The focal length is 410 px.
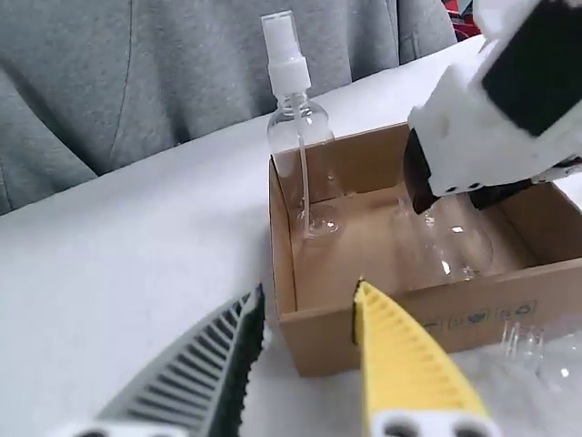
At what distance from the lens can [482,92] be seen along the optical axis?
0.448 feet

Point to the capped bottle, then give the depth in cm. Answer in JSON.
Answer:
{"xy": [297, 123], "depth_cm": 25.1}

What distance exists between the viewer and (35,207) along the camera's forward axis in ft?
1.397

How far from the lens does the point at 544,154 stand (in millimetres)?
141

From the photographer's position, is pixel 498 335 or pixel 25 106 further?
pixel 25 106

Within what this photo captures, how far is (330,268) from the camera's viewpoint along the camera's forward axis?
0.280m

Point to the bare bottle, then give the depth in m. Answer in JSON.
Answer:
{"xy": [455, 240], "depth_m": 0.272}

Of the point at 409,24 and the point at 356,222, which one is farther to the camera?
the point at 409,24

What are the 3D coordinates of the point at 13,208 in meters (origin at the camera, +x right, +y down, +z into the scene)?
(-0.295, -0.012, 0.435)

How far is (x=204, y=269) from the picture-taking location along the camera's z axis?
11.96 inches

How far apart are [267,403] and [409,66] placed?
43.8 centimetres

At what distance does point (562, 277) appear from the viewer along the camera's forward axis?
18.4 cm

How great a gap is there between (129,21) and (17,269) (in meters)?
0.237

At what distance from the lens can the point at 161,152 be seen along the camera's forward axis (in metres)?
0.457

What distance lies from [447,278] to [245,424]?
14.4cm

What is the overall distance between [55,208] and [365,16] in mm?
392

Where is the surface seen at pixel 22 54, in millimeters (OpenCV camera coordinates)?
(-242, -149, 368)

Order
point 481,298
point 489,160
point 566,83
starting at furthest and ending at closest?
point 481,298 > point 489,160 > point 566,83

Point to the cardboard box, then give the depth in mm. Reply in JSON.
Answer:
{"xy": [400, 264], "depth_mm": 269}

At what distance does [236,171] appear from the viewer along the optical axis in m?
0.398
